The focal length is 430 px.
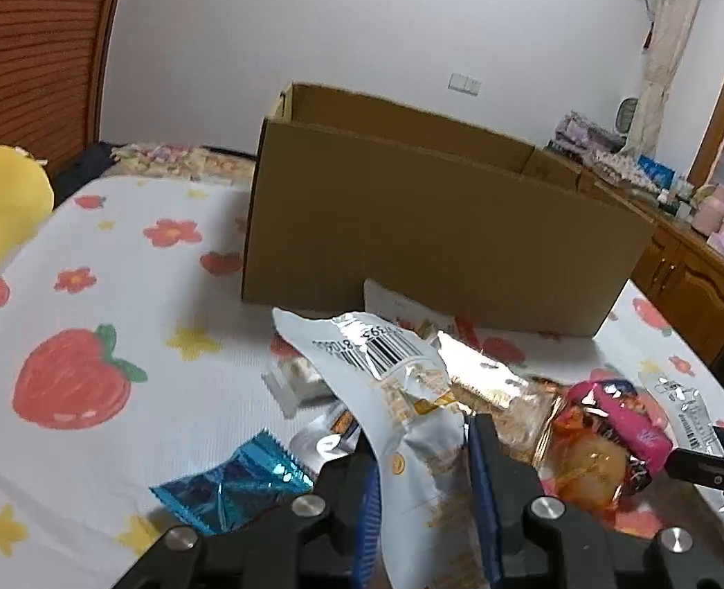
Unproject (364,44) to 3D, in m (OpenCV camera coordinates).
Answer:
(-0.034, -1.224, 1.831)

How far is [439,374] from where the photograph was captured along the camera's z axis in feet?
0.429

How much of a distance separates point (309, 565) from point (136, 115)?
2.360 meters

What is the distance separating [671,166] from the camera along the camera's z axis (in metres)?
1.688

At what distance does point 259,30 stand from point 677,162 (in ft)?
7.129

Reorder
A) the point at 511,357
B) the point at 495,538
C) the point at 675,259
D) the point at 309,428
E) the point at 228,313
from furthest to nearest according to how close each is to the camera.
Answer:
the point at 675,259
the point at 511,357
the point at 228,313
the point at 309,428
the point at 495,538

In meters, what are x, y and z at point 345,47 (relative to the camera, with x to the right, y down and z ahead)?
(-0.123, -1.201, 1.832)

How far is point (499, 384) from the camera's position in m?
0.232

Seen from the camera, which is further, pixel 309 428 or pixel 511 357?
pixel 511 357

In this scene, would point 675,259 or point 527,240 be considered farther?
point 675,259

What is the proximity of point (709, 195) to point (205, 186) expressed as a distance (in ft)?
6.113

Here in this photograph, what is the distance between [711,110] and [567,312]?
2.057 meters

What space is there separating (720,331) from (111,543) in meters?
1.567

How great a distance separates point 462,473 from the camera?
0.108 metres

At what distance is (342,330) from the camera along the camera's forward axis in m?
0.138

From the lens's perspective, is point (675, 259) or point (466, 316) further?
point (675, 259)

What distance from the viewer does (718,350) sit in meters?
1.031

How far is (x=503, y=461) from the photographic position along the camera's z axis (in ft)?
0.295

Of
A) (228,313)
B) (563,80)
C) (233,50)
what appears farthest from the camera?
(563,80)

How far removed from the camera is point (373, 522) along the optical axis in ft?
0.269

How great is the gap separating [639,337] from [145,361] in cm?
44.2

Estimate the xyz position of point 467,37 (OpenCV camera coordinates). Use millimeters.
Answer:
(481, -1323, 1838)

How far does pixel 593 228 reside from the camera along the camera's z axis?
0.277m
